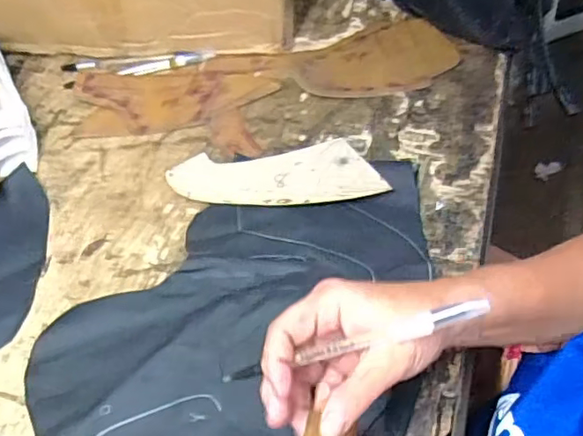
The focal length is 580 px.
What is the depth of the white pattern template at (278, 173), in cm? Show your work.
Edges: (172, 189), (374, 166)
Real size ≈ 17.4 cm
Size in the image = √((374 − 172)² + (189 − 166)²) = 203 px
Distance from the camera = focal length × real size ÷ size in the image = 580 × 17.4 ÷ 203 = 49.7 cm
